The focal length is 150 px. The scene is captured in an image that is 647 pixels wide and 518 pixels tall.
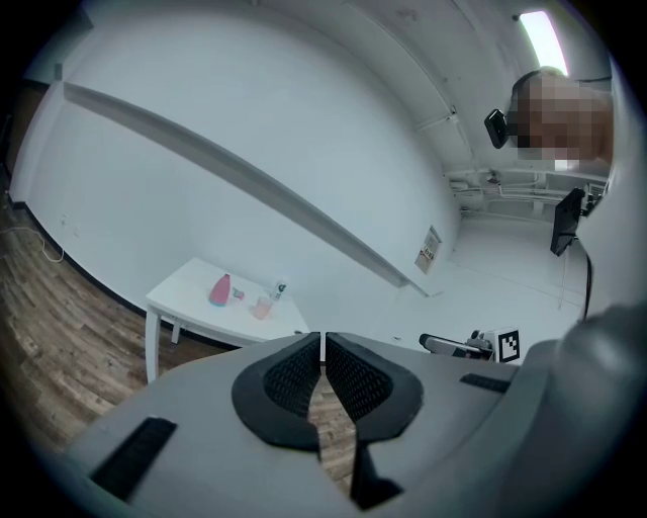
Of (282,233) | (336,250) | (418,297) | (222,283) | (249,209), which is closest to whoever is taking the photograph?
(222,283)

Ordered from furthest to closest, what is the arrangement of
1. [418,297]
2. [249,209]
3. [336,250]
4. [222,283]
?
[418,297] → [336,250] → [249,209] → [222,283]

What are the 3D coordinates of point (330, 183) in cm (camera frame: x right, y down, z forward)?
(3.5, -55.9, 106.7)

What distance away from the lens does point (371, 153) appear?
1148 millimetres

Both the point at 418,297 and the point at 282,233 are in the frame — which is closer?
the point at 282,233

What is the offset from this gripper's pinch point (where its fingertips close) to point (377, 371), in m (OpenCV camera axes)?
(0.017, 0.002, -0.048)

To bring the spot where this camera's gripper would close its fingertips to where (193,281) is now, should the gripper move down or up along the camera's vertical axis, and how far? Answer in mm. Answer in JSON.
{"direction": "down", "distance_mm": 66}

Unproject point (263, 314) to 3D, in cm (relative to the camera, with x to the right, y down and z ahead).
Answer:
(-31.3, 28.0, 71.6)

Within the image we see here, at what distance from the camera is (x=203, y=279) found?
72.7 centimetres

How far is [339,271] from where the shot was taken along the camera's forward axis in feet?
4.736

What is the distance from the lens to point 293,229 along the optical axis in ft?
3.894

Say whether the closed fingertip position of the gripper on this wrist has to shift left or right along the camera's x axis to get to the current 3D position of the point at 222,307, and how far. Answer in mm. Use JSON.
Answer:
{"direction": "left", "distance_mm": 495}

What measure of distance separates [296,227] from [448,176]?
2.223 m

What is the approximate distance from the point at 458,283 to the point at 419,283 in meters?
0.716

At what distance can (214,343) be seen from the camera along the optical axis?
42.56 inches

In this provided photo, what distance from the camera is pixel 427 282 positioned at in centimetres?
192.1

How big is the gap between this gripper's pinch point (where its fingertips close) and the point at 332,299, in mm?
1420

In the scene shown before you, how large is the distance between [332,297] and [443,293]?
5.766ft

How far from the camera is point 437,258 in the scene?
1921 millimetres

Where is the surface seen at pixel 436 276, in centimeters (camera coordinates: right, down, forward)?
(167.4, 27.1, 200.8)

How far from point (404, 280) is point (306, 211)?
1.534 meters

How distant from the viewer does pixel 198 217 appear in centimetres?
88.2

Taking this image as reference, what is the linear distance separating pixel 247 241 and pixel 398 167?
5.045 ft

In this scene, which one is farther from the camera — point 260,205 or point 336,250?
point 336,250

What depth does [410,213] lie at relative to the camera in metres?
1.487

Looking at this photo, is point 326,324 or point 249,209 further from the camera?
point 326,324

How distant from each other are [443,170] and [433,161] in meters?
0.289
